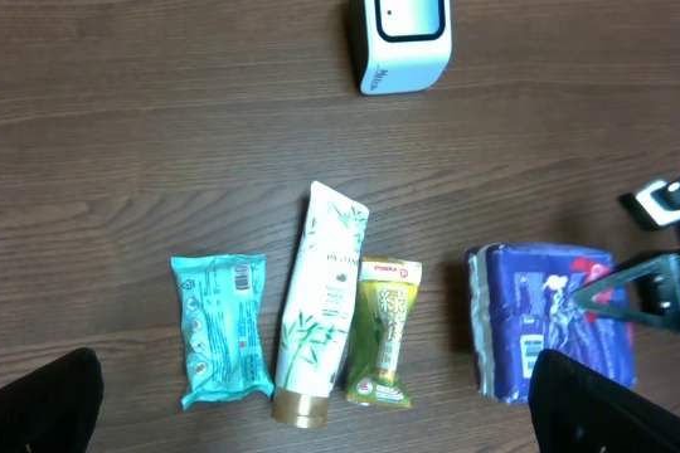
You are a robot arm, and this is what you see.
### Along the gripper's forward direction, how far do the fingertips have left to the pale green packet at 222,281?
~23.6 cm

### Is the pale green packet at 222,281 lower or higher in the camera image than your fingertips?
higher

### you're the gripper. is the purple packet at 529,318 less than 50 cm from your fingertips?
yes

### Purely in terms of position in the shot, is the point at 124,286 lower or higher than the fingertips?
higher

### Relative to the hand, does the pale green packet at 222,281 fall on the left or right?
left

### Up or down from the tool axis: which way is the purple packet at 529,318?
down

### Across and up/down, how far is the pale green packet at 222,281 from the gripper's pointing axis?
left 7.7 cm, down 13.2 cm

